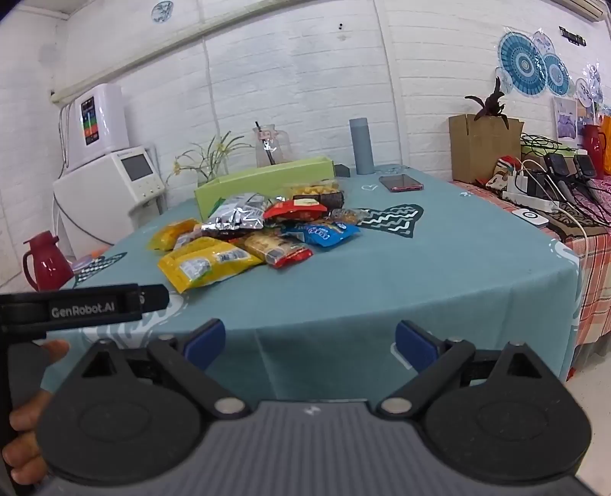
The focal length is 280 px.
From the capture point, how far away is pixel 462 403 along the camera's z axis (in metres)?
0.05

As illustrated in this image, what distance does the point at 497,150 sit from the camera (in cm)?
83.3

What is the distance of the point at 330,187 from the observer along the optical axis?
43.4 cm

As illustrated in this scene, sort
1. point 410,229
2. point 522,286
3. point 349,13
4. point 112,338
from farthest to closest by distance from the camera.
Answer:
point 349,13 → point 410,229 → point 112,338 → point 522,286

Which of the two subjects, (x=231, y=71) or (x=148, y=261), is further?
(x=231, y=71)

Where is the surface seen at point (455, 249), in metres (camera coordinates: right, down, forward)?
(0.168, -0.004, 0.313)

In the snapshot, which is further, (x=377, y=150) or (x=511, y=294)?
(x=377, y=150)

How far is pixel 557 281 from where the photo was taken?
223 mm

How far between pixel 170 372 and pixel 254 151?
3.458 feet

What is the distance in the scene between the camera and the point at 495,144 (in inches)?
32.51

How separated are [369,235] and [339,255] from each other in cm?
6.8

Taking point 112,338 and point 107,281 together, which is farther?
point 107,281

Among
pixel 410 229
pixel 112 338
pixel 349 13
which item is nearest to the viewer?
pixel 112 338

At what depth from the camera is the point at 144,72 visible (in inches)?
33.52

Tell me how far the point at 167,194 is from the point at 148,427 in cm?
121.5

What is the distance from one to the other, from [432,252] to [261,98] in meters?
0.91

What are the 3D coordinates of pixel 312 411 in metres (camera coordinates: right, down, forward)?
(0.000, 0.032, 0.052)

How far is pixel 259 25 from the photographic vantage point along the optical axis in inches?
31.71

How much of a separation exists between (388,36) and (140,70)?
39.89 inches

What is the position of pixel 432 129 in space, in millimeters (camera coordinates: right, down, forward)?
(457, -481, 965)

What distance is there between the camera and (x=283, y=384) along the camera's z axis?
0.26 metres

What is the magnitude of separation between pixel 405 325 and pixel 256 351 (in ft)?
0.54

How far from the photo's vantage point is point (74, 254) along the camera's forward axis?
914 millimetres
